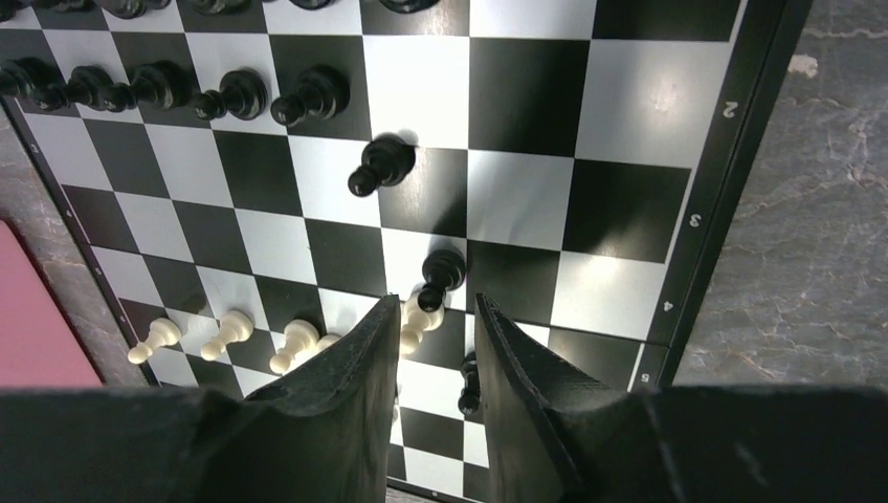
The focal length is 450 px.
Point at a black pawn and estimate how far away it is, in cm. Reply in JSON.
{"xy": [390, 156], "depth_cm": 13.9}
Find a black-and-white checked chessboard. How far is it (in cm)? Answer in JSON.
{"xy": [569, 102], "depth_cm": 12.3}
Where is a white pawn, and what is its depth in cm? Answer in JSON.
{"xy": [164, 334], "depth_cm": 23.0}
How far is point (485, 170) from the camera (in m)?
0.14
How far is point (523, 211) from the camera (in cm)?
14.4
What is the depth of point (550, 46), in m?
0.12
